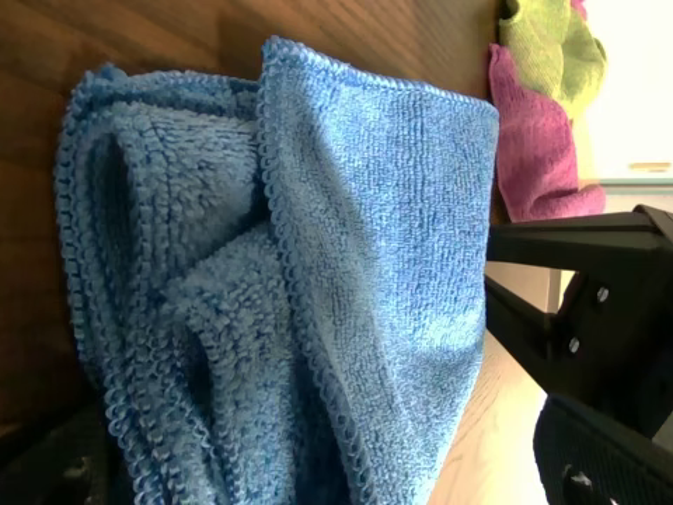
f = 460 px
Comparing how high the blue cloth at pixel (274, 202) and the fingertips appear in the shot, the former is higher.
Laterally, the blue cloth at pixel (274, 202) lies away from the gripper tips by 10 mm to the left.
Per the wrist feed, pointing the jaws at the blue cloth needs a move up.
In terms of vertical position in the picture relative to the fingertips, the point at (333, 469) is further down.
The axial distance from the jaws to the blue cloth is 25 mm.
